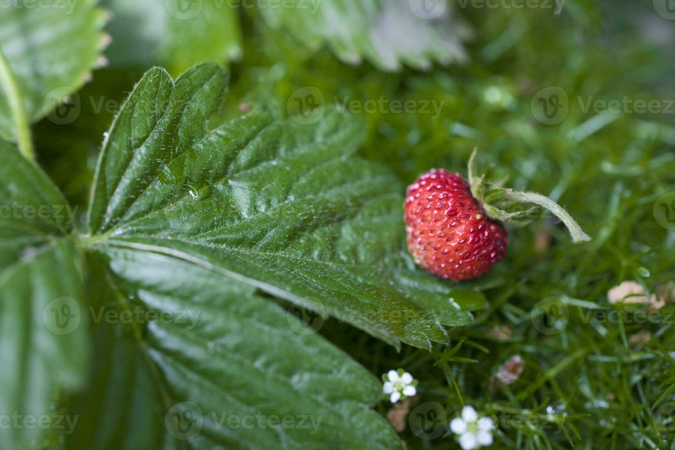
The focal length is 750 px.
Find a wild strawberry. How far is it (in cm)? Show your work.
Location: (466, 222)
Edge pixels: (406, 225), (571, 217)
Span in pixels = √((571 − 406)² + (225 − 217)²) = 165 px
Actual span ≈ 1.9 cm
Depth = focal length × actual span / span in pixels = 750 × 1.9 / 165 = 8.6 cm
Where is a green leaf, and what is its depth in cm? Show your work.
Location: (265, 207)
Edge pixels: (111, 132), (481, 307)
Span in pixels = √((481 − 111)² + (307 − 132)²) = 409 px
Actual span ≈ 4.7 cm
Depth = focal length × actual span / span in pixels = 750 × 4.7 / 409 = 8.6 cm
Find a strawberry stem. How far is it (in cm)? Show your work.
Location: (517, 198)
Edge pixels: (468, 179), (590, 237)
Span in pixels = √((590 − 468)² + (237 − 179)²) = 135 px
Actual span ≈ 1.5 cm
Depth = focal length × actual span / span in pixels = 750 × 1.5 / 135 = 8.3 cm
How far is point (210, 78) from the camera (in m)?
0.088
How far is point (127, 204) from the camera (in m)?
0.085
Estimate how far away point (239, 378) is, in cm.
7.9
